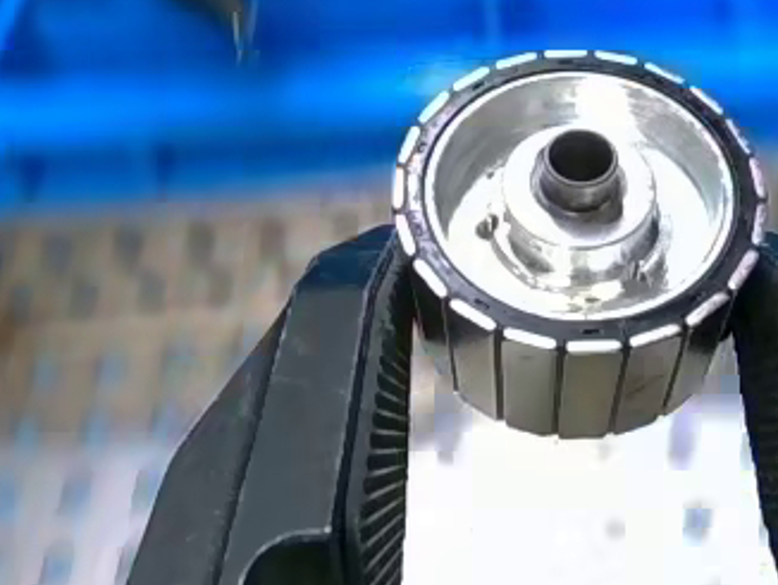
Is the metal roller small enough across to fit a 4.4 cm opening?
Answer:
yes
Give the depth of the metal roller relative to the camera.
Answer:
That's 8 cm.
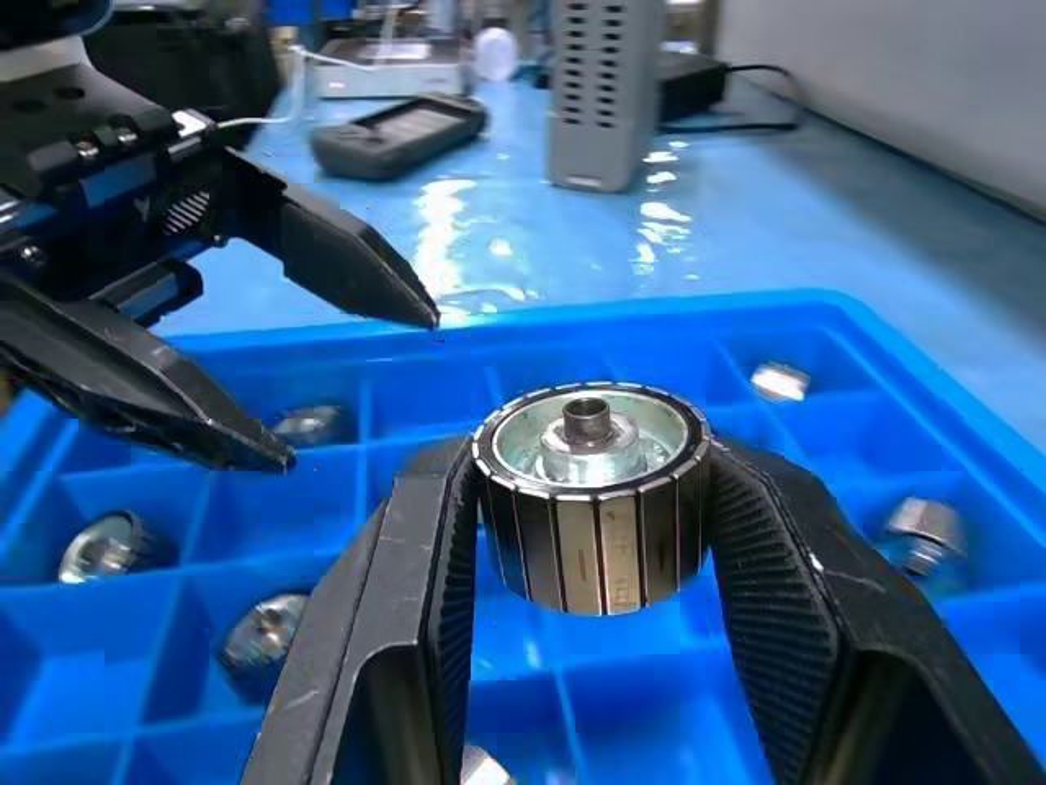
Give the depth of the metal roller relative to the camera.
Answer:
That's 8 cm.
